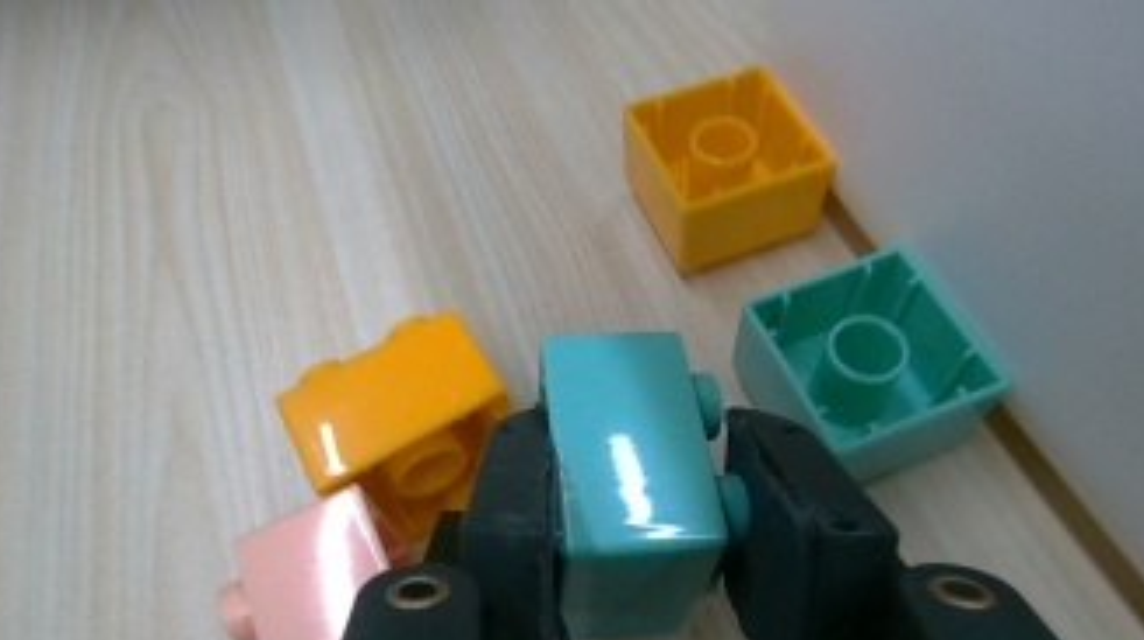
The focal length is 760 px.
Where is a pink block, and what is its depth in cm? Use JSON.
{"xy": [299, 585], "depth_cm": 10.2}
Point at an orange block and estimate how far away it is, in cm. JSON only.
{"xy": [386, 428], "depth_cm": 11.4}
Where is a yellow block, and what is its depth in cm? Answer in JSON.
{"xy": [729, 162], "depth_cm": 14.8}
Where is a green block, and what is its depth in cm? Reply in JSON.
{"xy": [865, 358], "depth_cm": 13.1}
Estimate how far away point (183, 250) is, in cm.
17.5
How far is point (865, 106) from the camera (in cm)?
13.2
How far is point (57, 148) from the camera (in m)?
0.196
